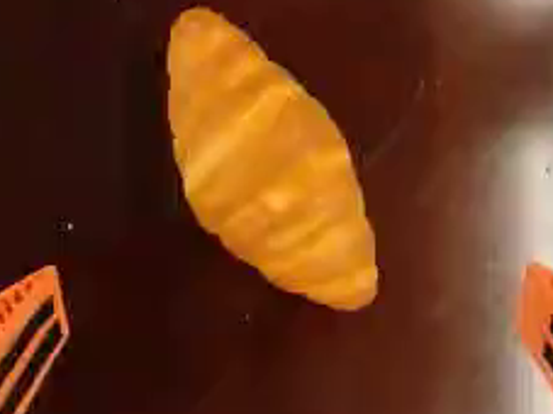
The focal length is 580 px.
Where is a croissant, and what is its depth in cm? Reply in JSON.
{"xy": [264, 164], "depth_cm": 22.1}
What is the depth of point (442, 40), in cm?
29.3
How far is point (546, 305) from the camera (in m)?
0.166
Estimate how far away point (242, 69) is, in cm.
23.2
